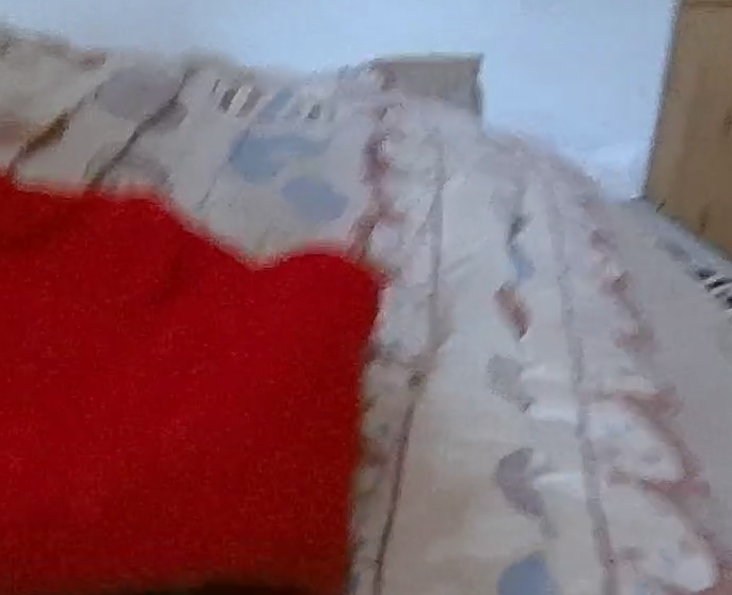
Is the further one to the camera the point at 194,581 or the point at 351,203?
the point at 351,203

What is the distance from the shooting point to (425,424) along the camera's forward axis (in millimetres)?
244

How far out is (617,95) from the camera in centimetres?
127.6

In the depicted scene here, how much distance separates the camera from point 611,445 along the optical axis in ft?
0.82

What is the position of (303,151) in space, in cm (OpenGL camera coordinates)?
(-3.4, 8.0, -42.4)

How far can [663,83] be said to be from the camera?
1260 mm

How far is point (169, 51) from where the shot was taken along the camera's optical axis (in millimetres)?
1199

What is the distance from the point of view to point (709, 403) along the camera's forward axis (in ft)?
0.99

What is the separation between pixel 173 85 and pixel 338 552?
0.38 metres

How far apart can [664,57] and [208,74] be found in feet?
3.27

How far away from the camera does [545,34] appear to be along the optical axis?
1.24 metres

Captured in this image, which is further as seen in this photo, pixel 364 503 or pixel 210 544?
pixel 364 503

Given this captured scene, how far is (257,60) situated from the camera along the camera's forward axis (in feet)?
3.99

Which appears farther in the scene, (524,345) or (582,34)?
(582,34)

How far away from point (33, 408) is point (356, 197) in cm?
22.1

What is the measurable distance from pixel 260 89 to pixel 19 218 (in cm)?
25.6

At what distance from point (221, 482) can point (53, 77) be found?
0.37m

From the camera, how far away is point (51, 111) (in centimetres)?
41.8

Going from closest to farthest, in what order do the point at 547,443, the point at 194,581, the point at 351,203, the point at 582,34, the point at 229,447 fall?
1. the point at 194,581
2. the point at 229,447
3. the point at 547,443
4. the point at 351,203
5. the point at 582,34

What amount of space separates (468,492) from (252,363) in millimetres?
71

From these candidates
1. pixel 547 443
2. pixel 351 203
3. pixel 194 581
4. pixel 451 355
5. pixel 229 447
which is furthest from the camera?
pixel 351 203

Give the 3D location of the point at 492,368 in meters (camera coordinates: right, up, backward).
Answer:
(0.045, -0.025, -0.278)

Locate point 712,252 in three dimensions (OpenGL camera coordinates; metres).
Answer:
(0.484, 0.078, -1.041)
